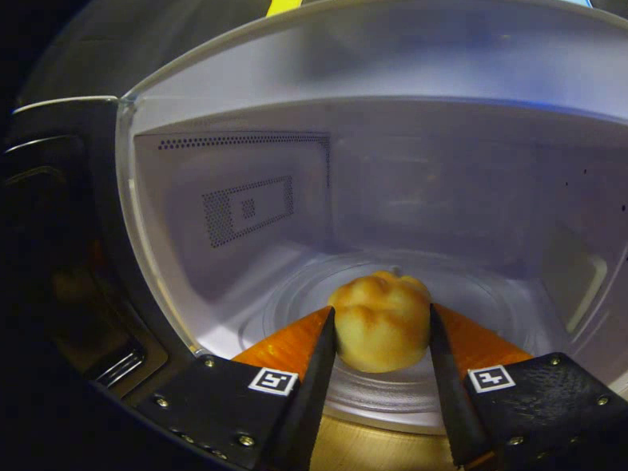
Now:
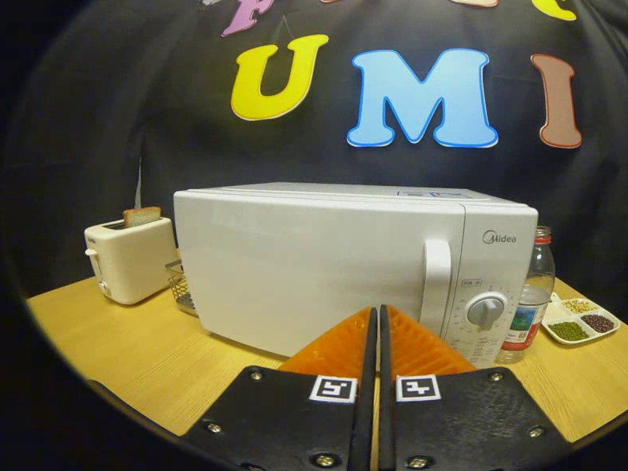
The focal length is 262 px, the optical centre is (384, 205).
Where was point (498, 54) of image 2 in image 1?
out of view
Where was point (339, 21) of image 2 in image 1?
out of view
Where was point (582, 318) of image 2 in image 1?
out of view
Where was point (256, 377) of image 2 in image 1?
on the gripper
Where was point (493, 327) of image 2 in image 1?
out of view
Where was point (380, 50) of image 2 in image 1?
out of view
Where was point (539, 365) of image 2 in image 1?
out of view
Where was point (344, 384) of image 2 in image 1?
on the gripper
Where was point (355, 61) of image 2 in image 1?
out of view
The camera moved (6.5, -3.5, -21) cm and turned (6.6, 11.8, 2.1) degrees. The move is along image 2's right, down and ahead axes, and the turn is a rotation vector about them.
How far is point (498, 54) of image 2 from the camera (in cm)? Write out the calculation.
Same point in image 1: out of view, so can't triangulate
Depth by eye: about 51.4 cm
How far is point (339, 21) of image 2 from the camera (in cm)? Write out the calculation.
Same point in image 1: out of view, so can't triangulate
Depth by eye: about 57.9 cm
